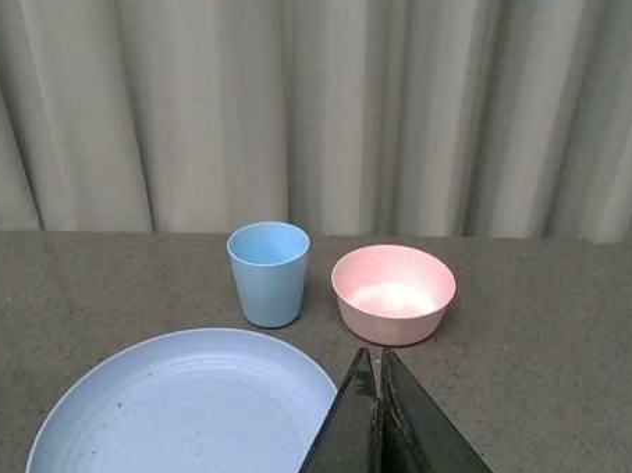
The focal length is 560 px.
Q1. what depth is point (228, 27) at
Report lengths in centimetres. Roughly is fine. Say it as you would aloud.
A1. fifty-six centimetres

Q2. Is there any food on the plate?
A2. No, it's empty.

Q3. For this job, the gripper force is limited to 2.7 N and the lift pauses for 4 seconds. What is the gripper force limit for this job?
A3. 2.7 N

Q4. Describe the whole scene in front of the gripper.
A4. A pale blue plate, a light-blue cup and a pink bowl sit on a dark grey-brown surface. Pale grey curtains hang behind them, and the dark gripper reaches in from the bottom of the view.

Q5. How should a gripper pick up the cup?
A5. Pinch its rim or wall gently with one finger inside and one outside, then lift it straight up.

